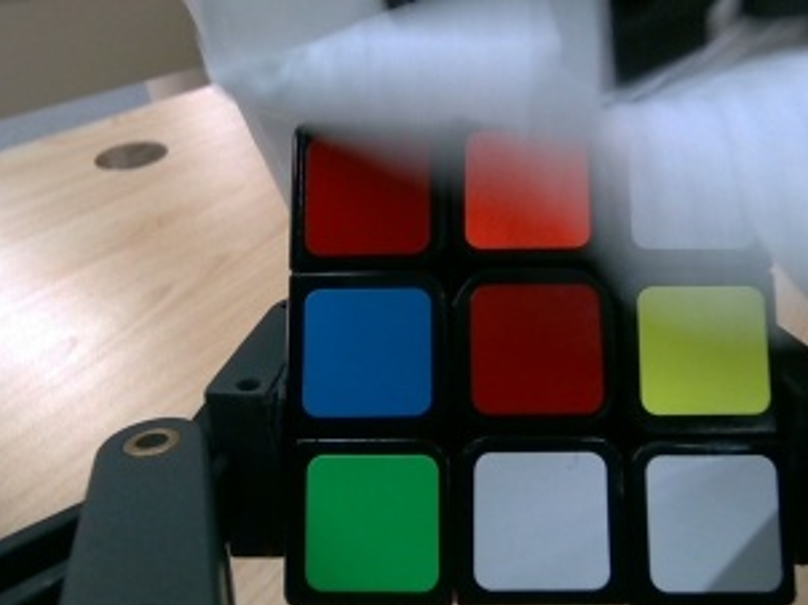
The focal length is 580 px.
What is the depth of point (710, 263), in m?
0.070
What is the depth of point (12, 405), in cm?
23.2
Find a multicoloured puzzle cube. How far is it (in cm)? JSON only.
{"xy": [536, 389], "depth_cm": 7.1}
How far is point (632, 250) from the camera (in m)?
0.072
